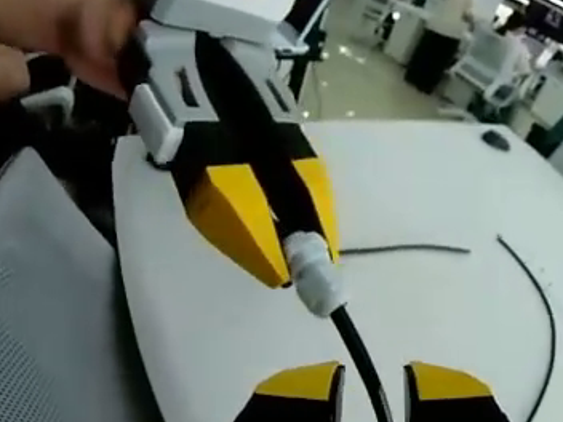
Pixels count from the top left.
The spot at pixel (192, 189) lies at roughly 0.122 metres from the camera.
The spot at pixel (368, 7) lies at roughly 4.112 metres from the camera.
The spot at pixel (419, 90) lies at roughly 3.309 metres from the camera.
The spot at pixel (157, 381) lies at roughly 0.270 metres from the camera.
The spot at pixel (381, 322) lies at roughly 0.360 metres from the camera.
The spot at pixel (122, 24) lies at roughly 0.145 metres from the camera.
